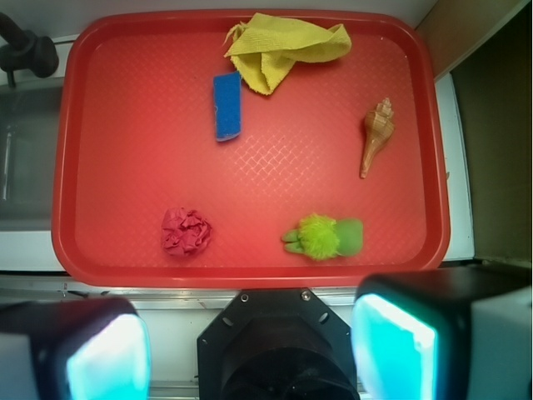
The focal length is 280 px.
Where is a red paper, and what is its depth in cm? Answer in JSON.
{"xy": [185, 232], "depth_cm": 24.5}
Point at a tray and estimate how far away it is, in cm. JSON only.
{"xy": [71, 167], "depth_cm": 27.7}
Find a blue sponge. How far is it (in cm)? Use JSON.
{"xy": [226, 105], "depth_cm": 27.8}
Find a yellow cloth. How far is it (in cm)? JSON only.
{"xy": [279, 49], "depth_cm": 27.4}
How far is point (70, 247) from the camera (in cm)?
26.8
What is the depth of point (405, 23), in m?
0.305
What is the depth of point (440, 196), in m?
0.285
